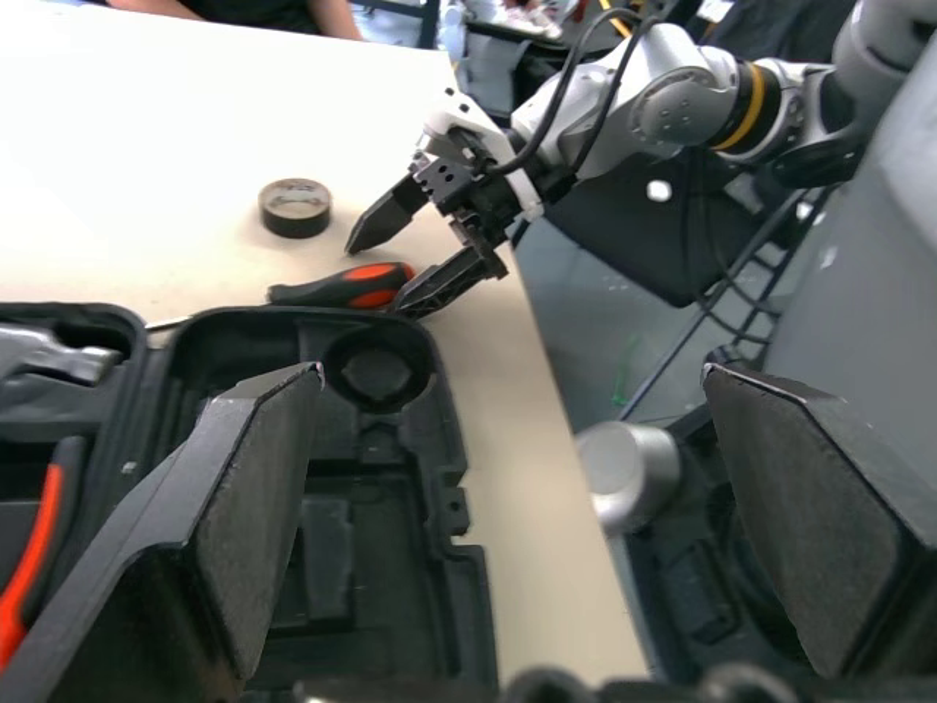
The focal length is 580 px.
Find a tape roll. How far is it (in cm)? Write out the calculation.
Pixel: (295, 204)
Edges: (259, 208), (330, 208)
Size in pixels = 330 - 259 = 71 px
Physical size: about 4.7 cm
Distance = focal length * physical size / size in pixels = 580 * 4.7 / 71 = 38.4 cm
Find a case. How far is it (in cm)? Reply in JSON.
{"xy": [382, 599], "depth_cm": 24.1}
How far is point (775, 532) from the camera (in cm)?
8.1
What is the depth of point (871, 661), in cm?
6.3
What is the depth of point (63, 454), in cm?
23.9
